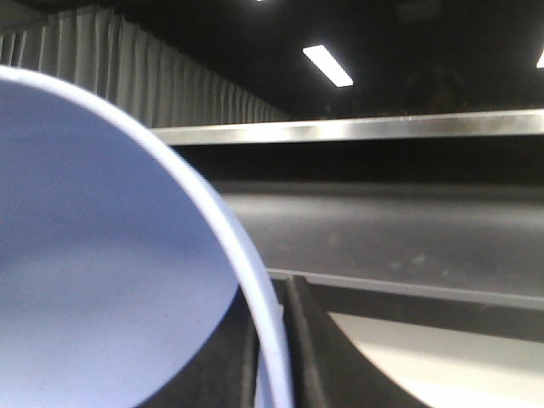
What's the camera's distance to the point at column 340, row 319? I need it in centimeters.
Approximately 36 centimeters.
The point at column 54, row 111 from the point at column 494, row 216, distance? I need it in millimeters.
Close to 278 millimeters.
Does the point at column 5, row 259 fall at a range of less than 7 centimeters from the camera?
Nope.
